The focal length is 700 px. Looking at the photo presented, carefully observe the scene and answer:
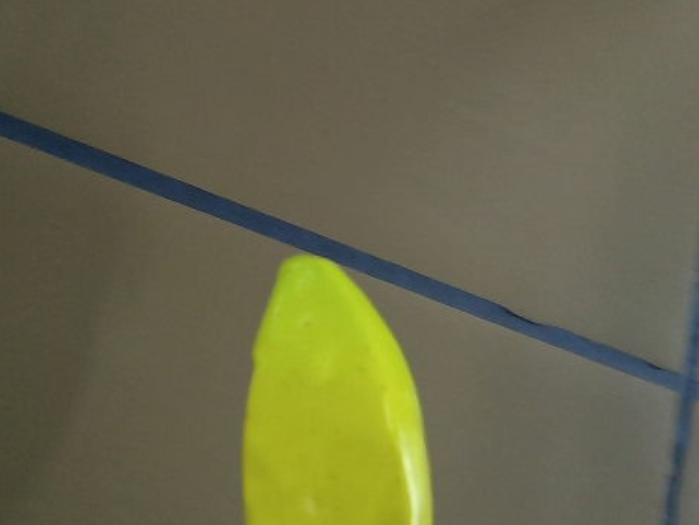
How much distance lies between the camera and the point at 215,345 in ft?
1.011

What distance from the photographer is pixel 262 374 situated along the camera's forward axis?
0.481ft

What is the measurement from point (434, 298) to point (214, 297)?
4.24 inches

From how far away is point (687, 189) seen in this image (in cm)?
40.6

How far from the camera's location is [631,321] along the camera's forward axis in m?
0.380

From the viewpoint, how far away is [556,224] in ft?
1.228

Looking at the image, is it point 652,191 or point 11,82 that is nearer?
point 11,82

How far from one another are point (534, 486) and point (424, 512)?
0.247 m

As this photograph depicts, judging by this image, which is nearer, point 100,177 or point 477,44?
point 100,177

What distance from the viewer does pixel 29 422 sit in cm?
28.0

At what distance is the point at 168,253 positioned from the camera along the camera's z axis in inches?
12.11

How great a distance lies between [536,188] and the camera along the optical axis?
0.374 m

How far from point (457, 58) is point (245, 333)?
0.593 feet

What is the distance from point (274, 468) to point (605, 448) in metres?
0.276

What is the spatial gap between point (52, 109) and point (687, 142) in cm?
33.9

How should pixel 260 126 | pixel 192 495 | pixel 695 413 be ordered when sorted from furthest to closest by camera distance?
pixel 695 413 > pixel 260 126 > pixel 192 495

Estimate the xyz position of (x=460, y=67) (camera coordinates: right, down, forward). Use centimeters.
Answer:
(5.7, -10.1, 37.0)

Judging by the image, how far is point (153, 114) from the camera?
0.315 m

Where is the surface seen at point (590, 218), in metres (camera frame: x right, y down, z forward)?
(0.128, -0.023, 0.382)

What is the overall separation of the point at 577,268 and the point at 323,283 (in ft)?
0.842

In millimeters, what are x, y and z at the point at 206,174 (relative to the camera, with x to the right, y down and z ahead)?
(-65, -40, 318)

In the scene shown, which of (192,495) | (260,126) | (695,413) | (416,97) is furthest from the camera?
(695,413)

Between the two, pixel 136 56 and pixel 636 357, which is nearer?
pixel 136 56
